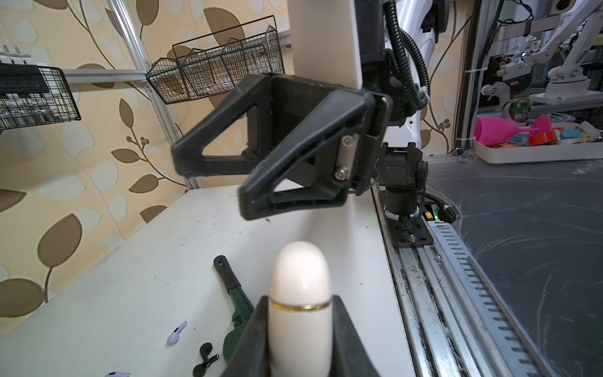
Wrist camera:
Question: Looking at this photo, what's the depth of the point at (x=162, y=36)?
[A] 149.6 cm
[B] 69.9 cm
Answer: B

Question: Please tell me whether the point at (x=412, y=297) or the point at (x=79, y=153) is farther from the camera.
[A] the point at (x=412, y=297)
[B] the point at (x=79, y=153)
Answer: B

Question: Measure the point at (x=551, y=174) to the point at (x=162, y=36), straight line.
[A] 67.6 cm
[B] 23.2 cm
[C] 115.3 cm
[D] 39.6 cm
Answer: C

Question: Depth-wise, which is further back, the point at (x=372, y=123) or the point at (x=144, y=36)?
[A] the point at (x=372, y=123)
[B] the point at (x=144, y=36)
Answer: B

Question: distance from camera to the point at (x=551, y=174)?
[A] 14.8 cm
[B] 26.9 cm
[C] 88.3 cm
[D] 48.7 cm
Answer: D

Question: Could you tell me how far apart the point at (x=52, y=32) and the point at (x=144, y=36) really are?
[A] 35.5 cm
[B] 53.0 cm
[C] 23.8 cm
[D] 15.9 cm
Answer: C

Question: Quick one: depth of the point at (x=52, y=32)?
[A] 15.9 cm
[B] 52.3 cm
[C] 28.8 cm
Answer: B

